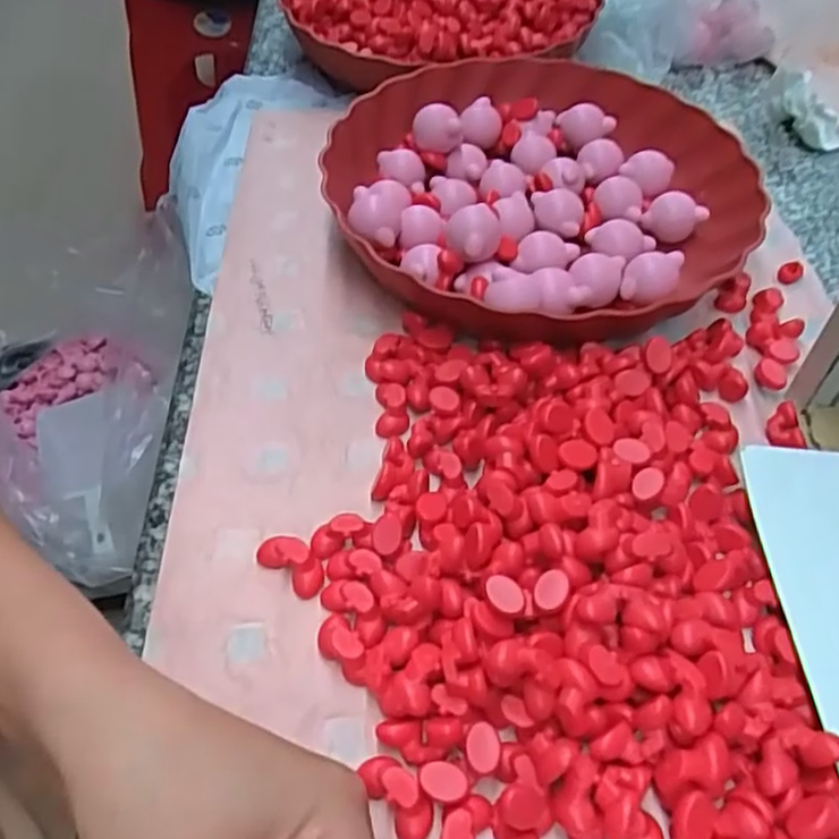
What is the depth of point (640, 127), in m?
0.42
